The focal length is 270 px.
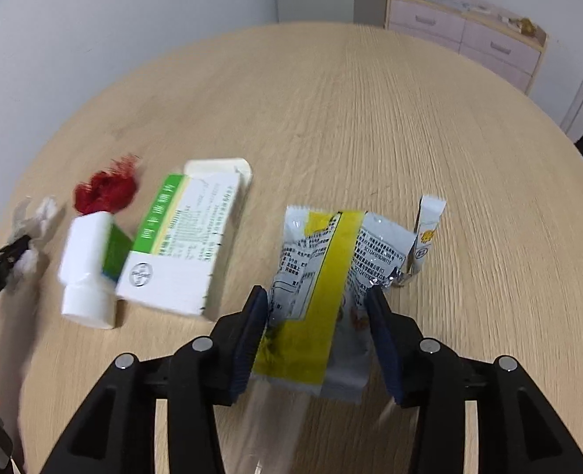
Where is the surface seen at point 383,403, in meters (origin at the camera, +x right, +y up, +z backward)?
(0.044, -0.084, -0.112)

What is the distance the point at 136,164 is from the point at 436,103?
31.7 cm

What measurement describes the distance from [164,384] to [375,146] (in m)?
0.211

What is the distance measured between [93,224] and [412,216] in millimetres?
211

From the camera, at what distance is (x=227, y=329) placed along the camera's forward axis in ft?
0.297

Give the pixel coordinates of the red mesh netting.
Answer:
(106,189)

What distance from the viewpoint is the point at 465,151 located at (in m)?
0.195

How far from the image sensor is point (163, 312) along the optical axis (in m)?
0.149

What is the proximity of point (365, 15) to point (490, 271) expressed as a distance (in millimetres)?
1190

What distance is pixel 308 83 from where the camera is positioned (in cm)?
27.2

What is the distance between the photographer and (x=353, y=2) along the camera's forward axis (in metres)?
0.720

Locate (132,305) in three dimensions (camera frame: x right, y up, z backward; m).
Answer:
(-0.107, -0.046, -0.155)

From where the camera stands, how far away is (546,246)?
0.452 ft

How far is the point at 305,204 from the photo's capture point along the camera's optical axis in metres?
0.180

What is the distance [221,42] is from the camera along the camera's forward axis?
1.348 ft

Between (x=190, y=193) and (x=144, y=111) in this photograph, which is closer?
(x=190, y=193)

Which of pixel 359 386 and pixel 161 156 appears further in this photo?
pixel 161 156

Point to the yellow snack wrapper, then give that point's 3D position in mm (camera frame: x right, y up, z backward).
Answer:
[326, 288], at (14, -22, -112)

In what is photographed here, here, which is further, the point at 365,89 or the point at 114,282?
the point at 365,89

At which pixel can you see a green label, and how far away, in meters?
[116, 251], 0.149 meters
